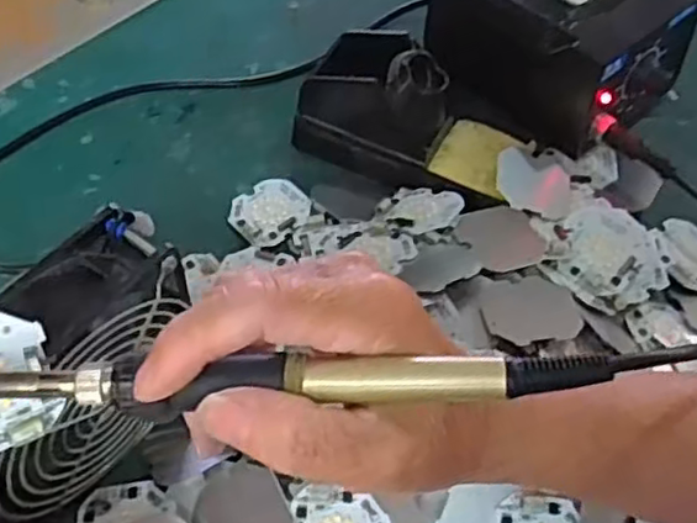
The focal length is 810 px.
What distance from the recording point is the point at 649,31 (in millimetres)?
478

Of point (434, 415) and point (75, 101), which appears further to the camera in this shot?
point (75, 101)

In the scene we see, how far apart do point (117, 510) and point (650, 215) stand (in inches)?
13.90

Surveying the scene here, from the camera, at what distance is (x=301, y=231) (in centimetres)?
48.9

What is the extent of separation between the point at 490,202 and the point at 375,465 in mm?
278

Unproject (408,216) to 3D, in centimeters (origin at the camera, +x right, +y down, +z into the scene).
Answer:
(3.6, -2.7, 47.6)

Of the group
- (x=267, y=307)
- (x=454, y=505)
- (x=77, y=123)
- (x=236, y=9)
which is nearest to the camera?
(x=267, y=307)

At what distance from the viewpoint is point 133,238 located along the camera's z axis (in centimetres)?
35.8

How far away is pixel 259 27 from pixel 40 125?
6.81 inches

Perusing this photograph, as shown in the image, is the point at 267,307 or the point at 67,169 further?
the point at 67,169

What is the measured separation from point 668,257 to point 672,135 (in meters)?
0.111

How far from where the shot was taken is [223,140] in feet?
1.770

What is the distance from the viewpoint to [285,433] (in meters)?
0.230

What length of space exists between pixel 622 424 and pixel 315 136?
29.2 cm

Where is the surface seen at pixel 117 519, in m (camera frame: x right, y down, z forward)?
(-0.109, 0.122, 0.395)

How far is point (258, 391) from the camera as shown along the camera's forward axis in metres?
0.238

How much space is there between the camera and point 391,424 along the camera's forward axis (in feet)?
0.797

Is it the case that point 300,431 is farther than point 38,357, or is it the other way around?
point 38,357

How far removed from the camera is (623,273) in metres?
0.456

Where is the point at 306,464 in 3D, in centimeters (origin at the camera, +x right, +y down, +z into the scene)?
(-1.2, 5.6, 23.1)

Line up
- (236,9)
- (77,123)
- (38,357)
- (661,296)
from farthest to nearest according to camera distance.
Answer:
(236,9) → (77,123) → (661,296) → (38,357)

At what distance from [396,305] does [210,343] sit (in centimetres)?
5.8

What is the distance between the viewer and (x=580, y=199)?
50.0cm
